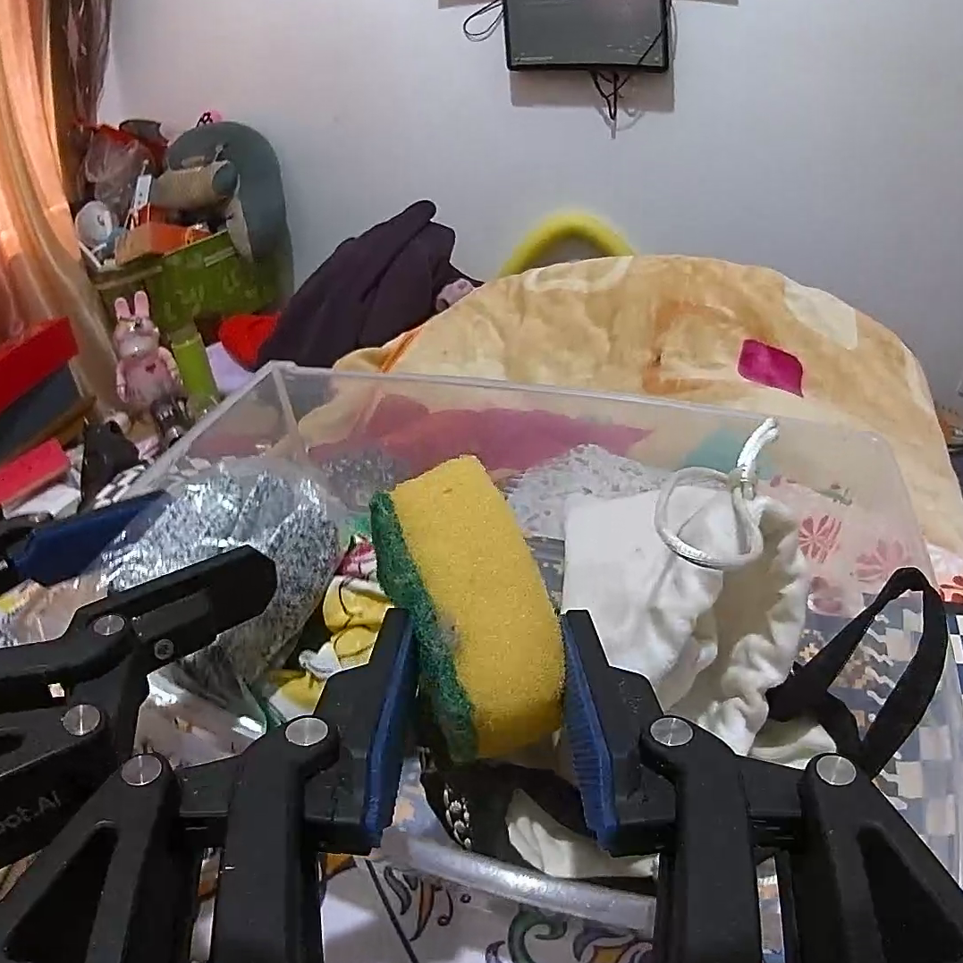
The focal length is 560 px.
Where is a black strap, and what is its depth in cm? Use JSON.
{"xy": [808, 694], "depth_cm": 12.3}
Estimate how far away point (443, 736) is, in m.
0.107
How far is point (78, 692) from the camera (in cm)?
7.5
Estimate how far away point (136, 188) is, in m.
1.297
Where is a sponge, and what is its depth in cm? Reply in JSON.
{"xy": [455, 561], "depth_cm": 11.7}
